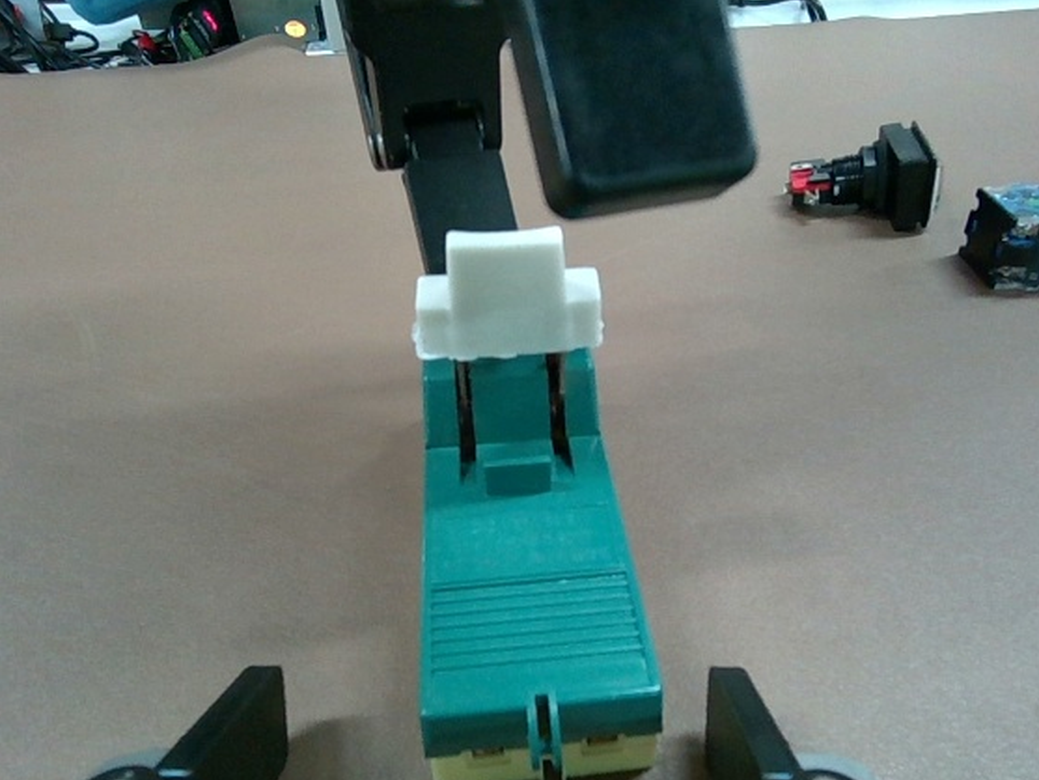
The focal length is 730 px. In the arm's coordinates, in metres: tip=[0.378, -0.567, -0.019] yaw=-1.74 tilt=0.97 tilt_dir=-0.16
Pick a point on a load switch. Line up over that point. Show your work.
Load switch: at (532, 607)
Where the gripper would land: (495, 710)
Gap right in the picture ≈ 0.010 m
Gap up in the picture ≈ 0.001 m
Picture right, in the arm's axes = (cos(yaw), sin(yaw)) = (cos(-1.74), sin(-1.74)) = (-0.168, -0.986)
Picture up, in the arm's axes = (-sin(yaw), cos(yaw)) = (0.986, -0.168)
Move = gap right × picture right + gap up × picture up = 0.010 × (-0.168, -0.986) + 0.001 × (0.986, -0.168) = (-0.001, -0.010) m
Target = tip + move = (0.378, -0.567) + (-0.001, -0.010) = (0.377, -0.577) m
Distance to move = √((-0.001)² + (-0.010)²) = 0.010 m
Lined up to begin with (within 0.02 m)? 0.010 < 0.02, so yes
